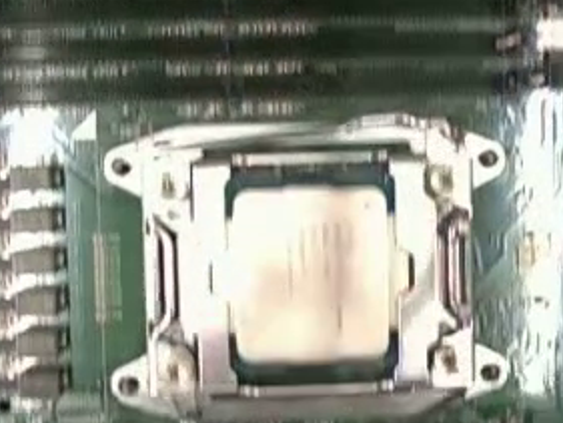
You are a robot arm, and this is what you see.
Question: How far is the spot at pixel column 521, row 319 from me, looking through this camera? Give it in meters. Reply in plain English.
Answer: From where the picture was taken, the spot at pixel column 521, row 319 is about 0.209 meters away.

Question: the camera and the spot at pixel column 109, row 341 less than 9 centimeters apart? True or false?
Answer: false

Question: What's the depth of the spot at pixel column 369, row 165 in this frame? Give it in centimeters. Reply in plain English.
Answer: In camera coordinates, the spot at pixel column 369, row 165 has a depth of 20.0 centimeters.

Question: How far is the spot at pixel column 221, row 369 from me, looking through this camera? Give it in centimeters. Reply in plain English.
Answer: The camera sees the spot at pixel column 221, row 369 at a depth of 19.9 centimeters.

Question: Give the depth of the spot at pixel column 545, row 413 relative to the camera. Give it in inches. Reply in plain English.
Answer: The depth of the spot at pixel column 545, row 413 is 8.3 inches.

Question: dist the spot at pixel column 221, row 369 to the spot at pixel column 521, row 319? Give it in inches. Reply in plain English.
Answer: A string stretched from the spot at pixel column 221, row 369 to the spot at pixel column 521, row 319 would measure 3.1 inches.

